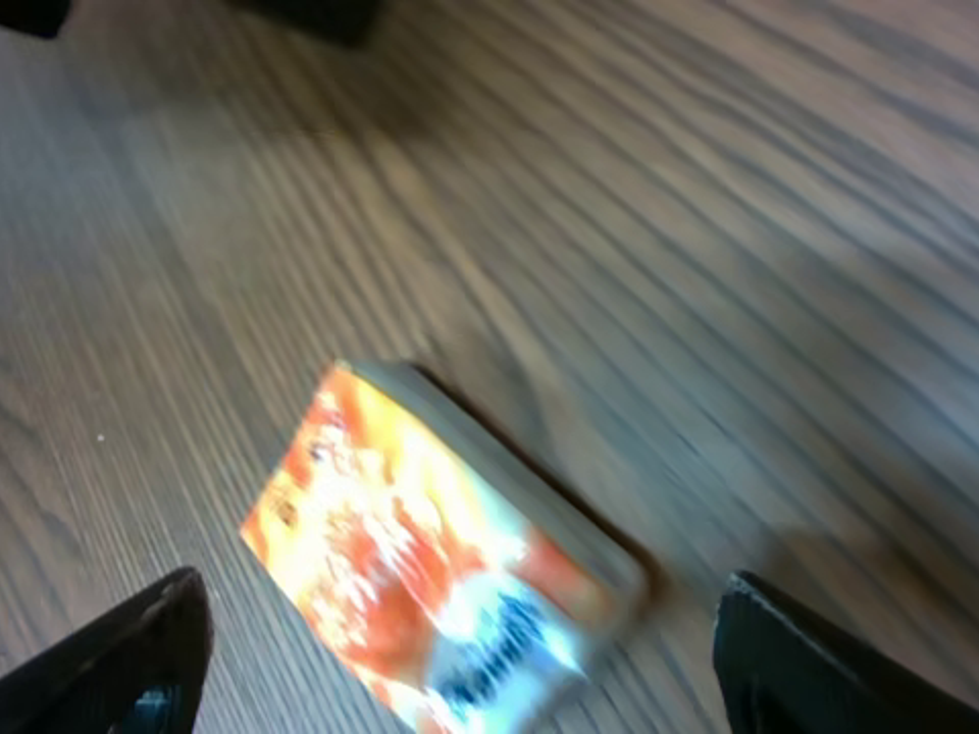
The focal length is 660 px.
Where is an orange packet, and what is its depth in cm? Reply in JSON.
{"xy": [461, 588], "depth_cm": 12.4}
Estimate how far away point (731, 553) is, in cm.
12.9
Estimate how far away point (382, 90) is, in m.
0.176
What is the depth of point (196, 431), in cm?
19.9
